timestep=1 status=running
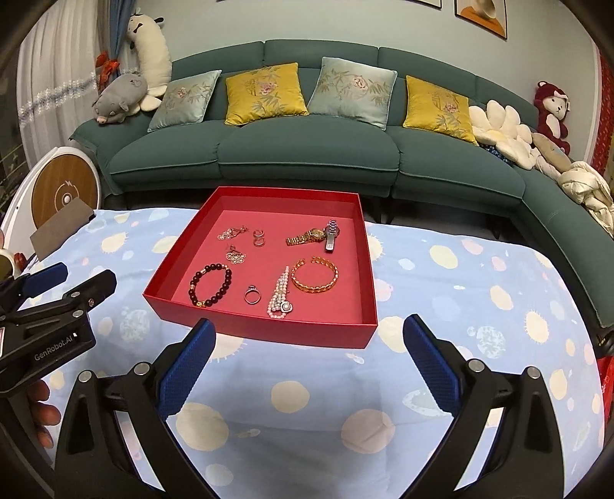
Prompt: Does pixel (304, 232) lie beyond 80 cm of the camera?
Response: nope

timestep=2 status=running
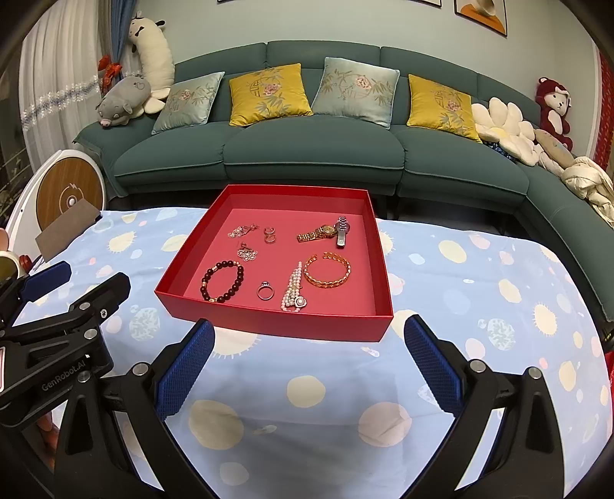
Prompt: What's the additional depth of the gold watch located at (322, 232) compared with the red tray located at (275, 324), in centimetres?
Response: roughly 13.4 cm

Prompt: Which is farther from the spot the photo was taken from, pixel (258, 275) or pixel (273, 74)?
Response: pixel (273, 74)

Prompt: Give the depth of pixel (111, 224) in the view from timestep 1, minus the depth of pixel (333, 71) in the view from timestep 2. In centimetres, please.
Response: -62.2 cm

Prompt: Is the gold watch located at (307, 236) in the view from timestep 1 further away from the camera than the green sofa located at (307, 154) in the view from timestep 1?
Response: nope

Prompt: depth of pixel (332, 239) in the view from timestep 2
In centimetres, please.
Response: roughly 35.1 cm

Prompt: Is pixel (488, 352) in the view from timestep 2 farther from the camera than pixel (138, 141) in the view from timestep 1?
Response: nope

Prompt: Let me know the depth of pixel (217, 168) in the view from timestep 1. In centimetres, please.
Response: roughly 87.4 cm

